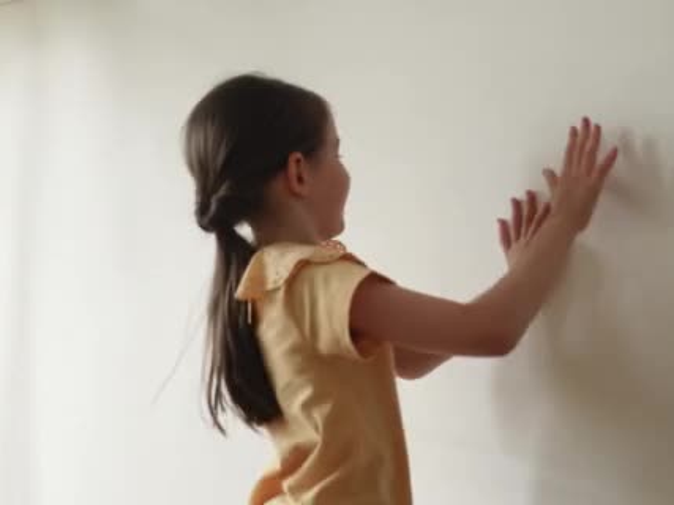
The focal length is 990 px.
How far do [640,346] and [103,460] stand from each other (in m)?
0.92

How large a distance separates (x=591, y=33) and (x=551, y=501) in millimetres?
470

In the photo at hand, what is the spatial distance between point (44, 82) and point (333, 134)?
2.34 feet

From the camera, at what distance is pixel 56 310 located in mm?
1584

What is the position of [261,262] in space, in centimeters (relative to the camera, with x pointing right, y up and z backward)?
(-7, -1, -98)

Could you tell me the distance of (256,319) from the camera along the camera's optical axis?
1.02 m

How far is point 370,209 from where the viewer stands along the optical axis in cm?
118

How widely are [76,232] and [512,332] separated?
86 cm

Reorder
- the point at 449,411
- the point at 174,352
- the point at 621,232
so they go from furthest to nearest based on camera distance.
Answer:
the point at 174,352 > the point at 449,411 > the point at 621,232

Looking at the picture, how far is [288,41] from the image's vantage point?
1.24 meters

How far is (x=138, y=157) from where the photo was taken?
4.71 feet

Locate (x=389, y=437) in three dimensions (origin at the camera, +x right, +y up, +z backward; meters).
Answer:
(0.05, -0.18, -0.99)

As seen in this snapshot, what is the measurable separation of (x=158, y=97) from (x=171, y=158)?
0.09 meters

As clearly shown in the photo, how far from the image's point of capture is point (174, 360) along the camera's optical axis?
1436 millimetres

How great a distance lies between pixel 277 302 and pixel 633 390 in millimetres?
351

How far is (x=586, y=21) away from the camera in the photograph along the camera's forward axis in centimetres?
95

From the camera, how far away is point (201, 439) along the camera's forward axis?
1417 mm

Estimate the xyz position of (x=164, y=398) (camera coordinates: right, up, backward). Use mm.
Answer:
(-254, -216, -1459)

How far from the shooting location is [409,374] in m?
1.11

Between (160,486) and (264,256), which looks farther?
(160,486)

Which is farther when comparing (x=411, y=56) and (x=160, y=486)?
(x=160, y=486)

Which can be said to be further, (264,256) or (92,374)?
(92,374)

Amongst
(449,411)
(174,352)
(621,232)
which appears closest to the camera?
(621,232)
